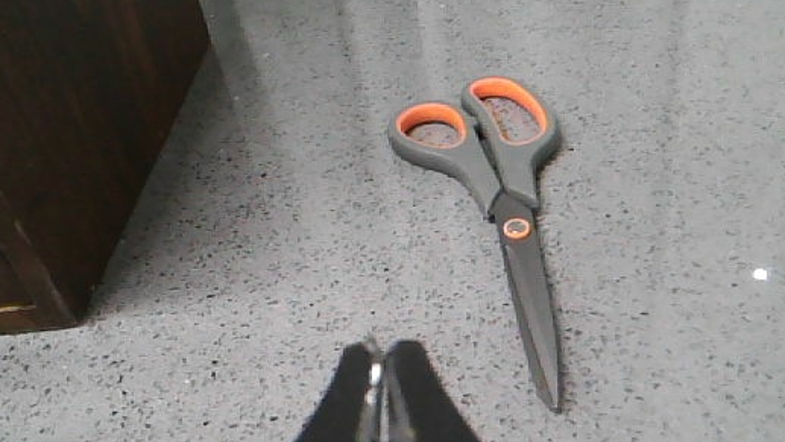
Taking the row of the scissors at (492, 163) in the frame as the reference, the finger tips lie below it.
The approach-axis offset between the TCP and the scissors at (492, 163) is 232 mm.
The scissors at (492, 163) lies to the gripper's right.
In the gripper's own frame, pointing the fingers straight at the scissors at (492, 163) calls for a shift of 54 mm to the right and 38 mm down.
